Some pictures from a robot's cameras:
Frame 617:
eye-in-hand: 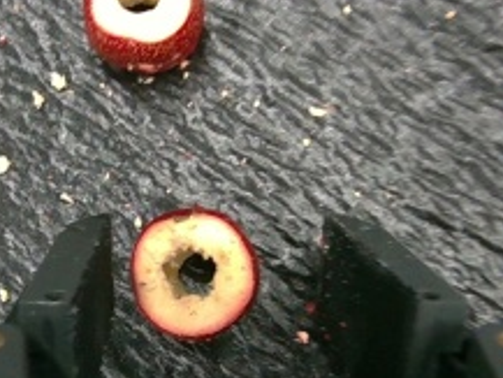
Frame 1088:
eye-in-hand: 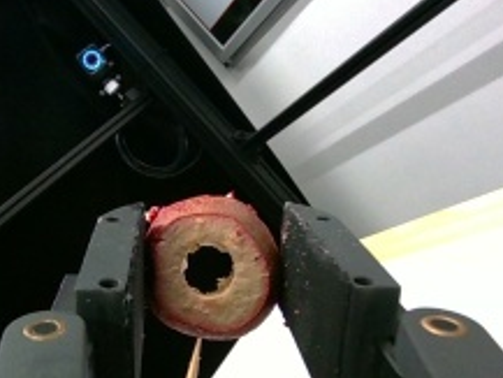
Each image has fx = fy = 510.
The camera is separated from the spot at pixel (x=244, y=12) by 144.4 cm.
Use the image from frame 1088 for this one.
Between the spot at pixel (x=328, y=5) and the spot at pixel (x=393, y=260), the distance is 101.7 cm.
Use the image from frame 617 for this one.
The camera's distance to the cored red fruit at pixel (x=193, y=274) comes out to 12.0 cm.
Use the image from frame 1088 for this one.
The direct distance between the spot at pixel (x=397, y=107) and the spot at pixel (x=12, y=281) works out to 109.6 cm.
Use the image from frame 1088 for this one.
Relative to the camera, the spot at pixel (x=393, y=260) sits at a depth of 48.7 cm.
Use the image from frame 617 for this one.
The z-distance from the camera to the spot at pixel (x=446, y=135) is 12.6 cm.
